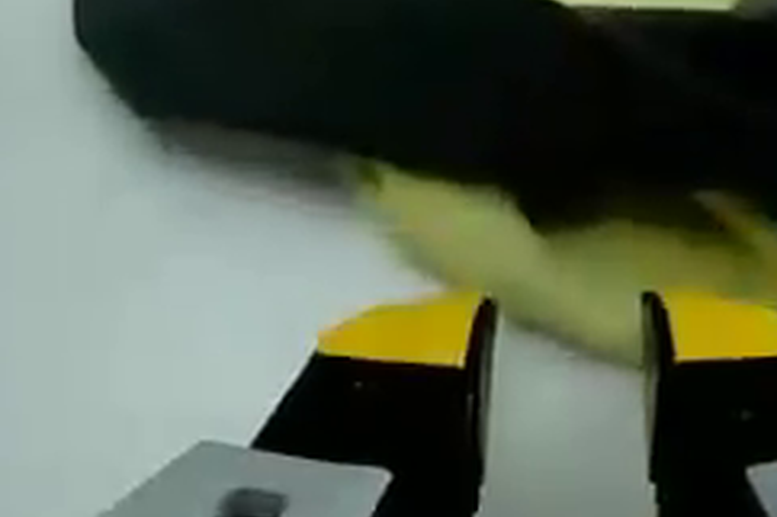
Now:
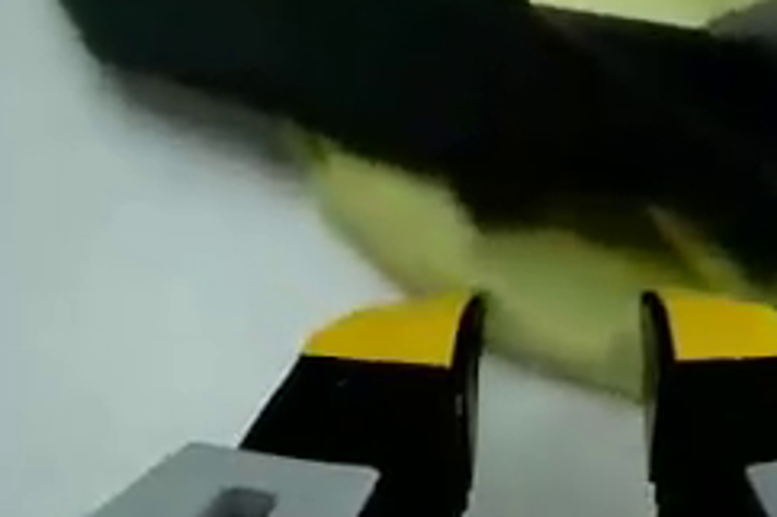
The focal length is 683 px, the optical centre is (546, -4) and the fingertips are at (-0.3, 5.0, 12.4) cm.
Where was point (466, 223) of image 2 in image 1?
[525, 227]
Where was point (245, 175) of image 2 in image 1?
[294, 206]
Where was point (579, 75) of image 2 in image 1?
[602, 77]
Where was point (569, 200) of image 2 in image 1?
[622, 192]
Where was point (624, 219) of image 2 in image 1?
[675, 206]
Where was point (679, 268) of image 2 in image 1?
[732, 245]
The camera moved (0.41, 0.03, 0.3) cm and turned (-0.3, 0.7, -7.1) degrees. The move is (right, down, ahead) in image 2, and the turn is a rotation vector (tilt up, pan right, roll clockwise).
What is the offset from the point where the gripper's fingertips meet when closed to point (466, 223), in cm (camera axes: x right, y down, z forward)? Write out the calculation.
Match in image 1: (525, 227)
Lens distortion: small
Corrected for the turn = (525, 227) rotated by (0.3, -0.7, 7.1) degrees = (489, 218)
Parallax in x = 489 - 466 = 23 px
Pixels from centre = 489 - 546 = -57 px
Depth = (focal length * move right - pixels from centre * move ahead) / parallax = (683 * 0.41 - (-57) * 0.3) / 23 = (280.03 - (-17.1)) / 23 = 297.13 / 23 = 12.9 cm
Right of the camera ~ -1.6 cm
Down from the camera ~ 4.5 cm
From the fingertips = (right, down, depth) - fingertips = (-1.6, 4.5, 12.9) - (-0.3, 5.0, 12.4) = (-1.3, -0.5, 0.5) cm
Would closing now pinch that exact spot? yes
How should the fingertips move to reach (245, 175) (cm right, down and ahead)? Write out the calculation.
Match in image 1: (294, 206)
Lens distortion: too large to triangulate
Estimated depth ~ 13.8 cm
Right of the camera ~ -6.7 cm
Down from the camera ~ 4.0 cm
From the fingertips = (right, down, depth) - fingertips = (-6.7, 4.0, 13.8) - (-0.3, 5.0, 12.4) = (-6.4, -1.0, 1.4) cm
Would closing now pinch that exact spot? no
